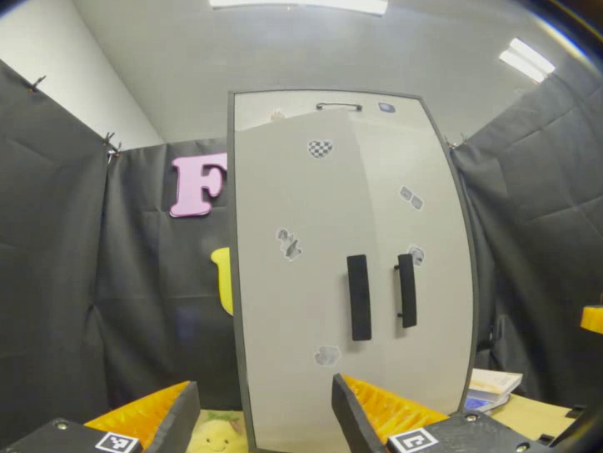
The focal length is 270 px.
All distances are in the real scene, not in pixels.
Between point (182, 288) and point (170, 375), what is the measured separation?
0.43m

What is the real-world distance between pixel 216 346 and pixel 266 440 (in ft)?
1.93

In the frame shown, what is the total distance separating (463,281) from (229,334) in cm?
86.5

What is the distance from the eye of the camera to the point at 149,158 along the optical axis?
1.15 m

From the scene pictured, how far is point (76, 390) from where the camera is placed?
493mm

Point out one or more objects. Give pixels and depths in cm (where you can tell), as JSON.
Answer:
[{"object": "grey shoe cabinet", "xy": [350, 279]}, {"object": "yellow plush toy", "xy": [221, 441], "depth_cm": 46.4}]

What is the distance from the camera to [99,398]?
585mm

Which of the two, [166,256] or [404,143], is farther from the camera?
[166,256]

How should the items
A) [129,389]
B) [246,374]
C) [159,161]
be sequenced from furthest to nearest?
[159,161] > [129,389] > [246,374]

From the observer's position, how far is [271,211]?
0.52m

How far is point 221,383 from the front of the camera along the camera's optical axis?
2.886 feet

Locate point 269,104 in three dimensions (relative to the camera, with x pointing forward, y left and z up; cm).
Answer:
(66.0, 7.6, 38.1)

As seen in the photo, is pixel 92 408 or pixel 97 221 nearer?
pixel 92 408

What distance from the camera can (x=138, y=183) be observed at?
1.09 meters

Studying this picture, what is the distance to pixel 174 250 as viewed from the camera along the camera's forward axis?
1027 mm

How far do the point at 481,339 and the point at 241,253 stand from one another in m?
1.46

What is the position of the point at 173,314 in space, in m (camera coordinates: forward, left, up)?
(0.927, 0.509, -0.399)

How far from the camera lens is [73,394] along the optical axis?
1.551 feet
